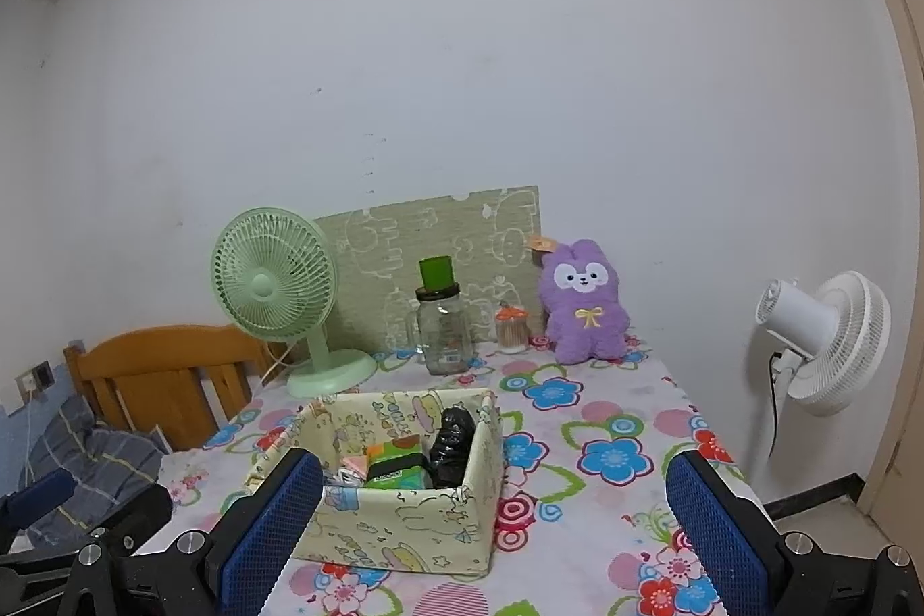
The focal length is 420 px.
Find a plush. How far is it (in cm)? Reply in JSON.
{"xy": [585, 304], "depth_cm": 64.6}
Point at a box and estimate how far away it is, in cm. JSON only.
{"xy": [402, 521], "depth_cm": 27.2}
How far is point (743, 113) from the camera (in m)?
0.637
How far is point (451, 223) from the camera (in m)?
0.735
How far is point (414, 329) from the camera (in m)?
0.803
